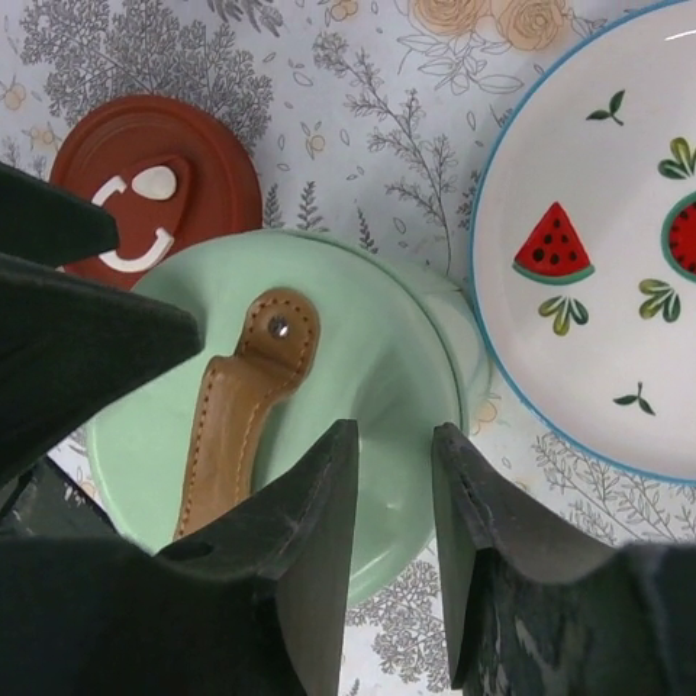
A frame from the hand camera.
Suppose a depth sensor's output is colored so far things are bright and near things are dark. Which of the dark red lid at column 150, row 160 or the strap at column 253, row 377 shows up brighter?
the dark red lid

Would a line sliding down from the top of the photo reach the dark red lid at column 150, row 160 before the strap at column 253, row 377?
yes

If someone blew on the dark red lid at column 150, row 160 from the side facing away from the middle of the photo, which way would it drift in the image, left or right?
right

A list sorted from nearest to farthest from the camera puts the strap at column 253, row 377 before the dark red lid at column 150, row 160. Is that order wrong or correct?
correct

